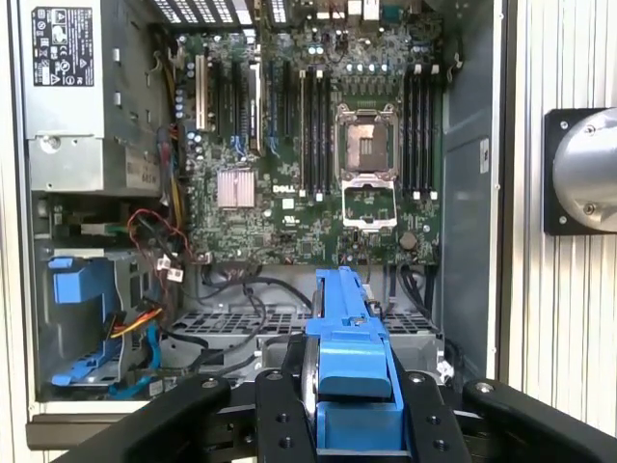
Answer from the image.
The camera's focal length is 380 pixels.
Looking at the bright blue plastic caddy rail seen at (348, 337) and the green motherboard seen at (308, 164), the one further back is the green motherboard.
The square metal processor socket seen at (368, 140) lies at roughly 45.6 centimetres from the camera.
Straight-line distance, the bright blue plastic caddy rail seen at (348, 337) to the square metal processor socket seen at (368, 140): 37.5 centimetres.
The distance of the green motherboard seen at (308, 164) from the small finned silver heatsink seen at (235, 188) is about 9.3 centimetres.
By my estimate, the spot at (533, 56) is 47.4 centimetres from the camera.
